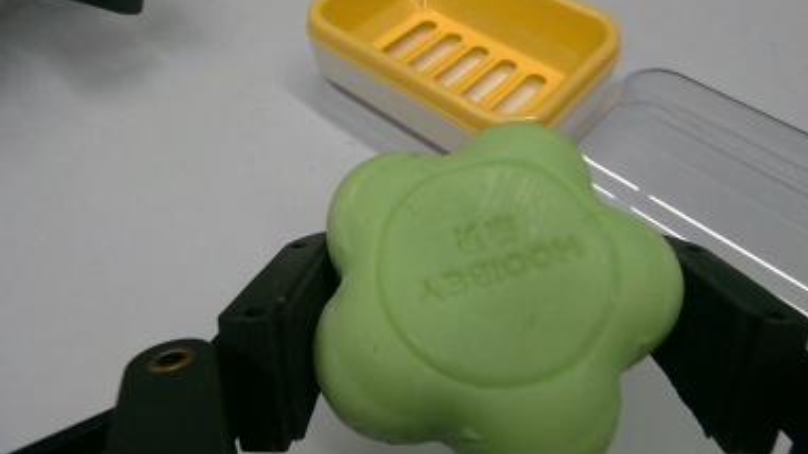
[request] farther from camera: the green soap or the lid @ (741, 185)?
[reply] lid
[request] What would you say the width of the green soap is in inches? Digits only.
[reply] 2.2
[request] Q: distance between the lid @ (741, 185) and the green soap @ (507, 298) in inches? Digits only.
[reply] 7.2
